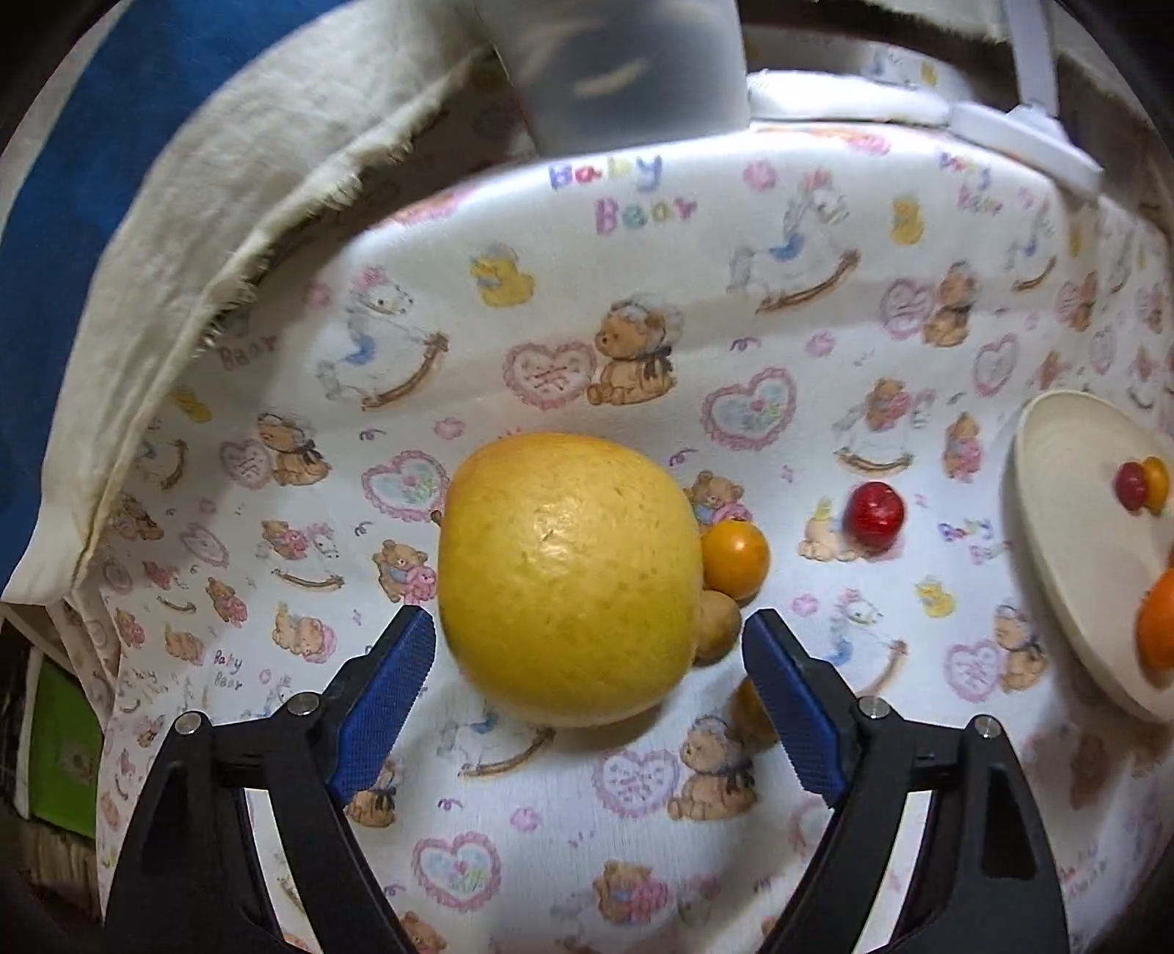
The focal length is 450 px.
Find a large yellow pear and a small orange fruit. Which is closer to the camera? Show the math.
Large yellow pear: at (569, 577), depth ≈ 9.4 cm
Small orange fruit: at (735, 558), depth ≈ 14.9 cm
Depths: 9.4 < 14.9
Answer: large yellow pear
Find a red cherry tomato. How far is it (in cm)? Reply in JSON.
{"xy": [872, 514], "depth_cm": 14.9}
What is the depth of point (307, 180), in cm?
7.7
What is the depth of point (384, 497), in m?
0.166
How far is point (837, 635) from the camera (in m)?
0.140
